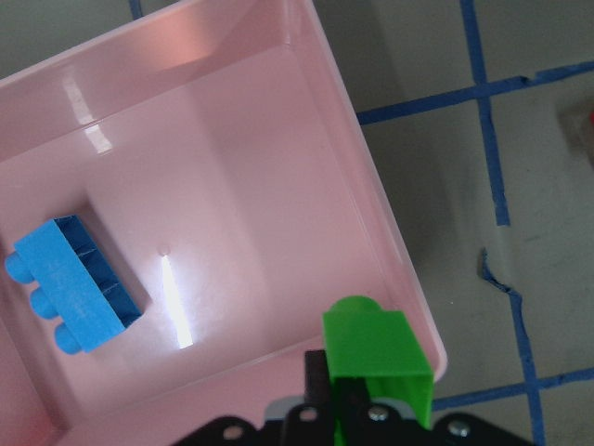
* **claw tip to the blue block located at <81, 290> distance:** 0.224 m
